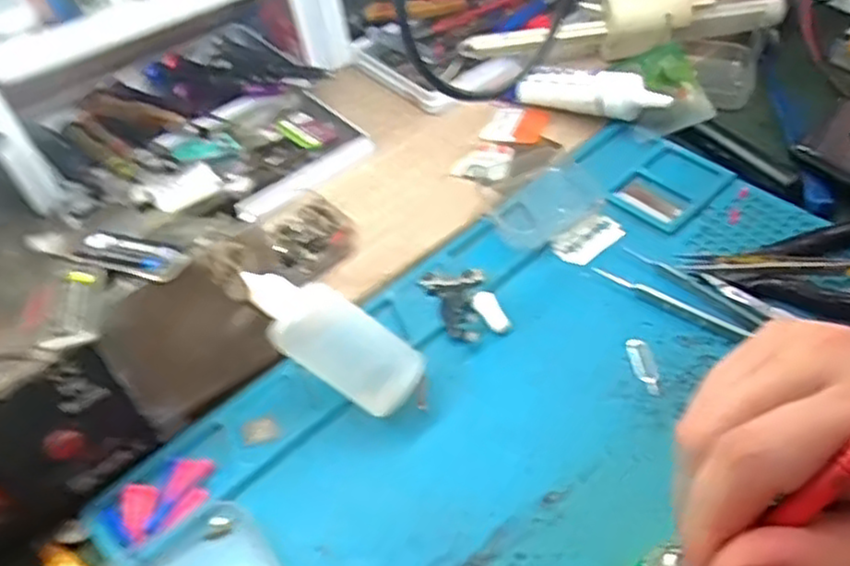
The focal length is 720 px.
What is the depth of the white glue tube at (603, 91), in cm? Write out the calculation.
Endpoints: (522, 80), (672, 104)
True size ≈ 10.3 cm
Size in the image = √((672 − 522)² + (104 − 80)²) = 152 px
Distance from the camera = focal length × true size ÷ size in the image = 720 × 10.3 ÷ 152 = 48.8 cm
